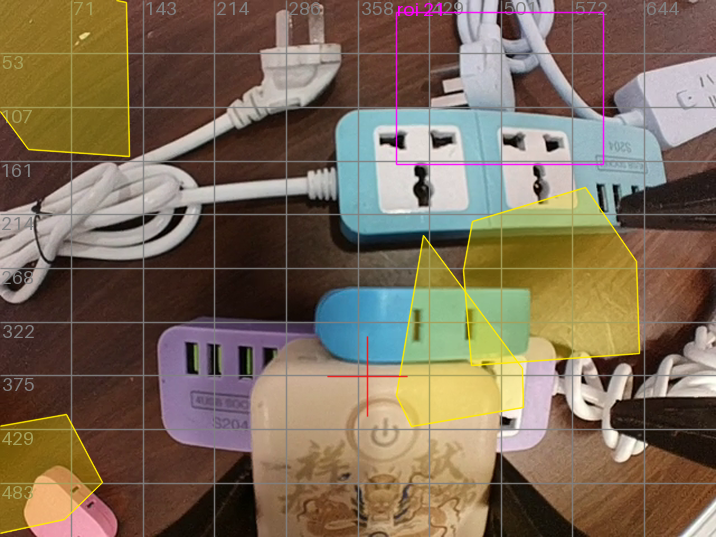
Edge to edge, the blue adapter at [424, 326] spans 1.6 cm.
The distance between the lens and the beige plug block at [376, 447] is 7.3 cm.
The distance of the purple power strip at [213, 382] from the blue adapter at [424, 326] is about 9.1 cm.
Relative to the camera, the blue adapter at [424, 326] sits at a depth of 8.0 cm.
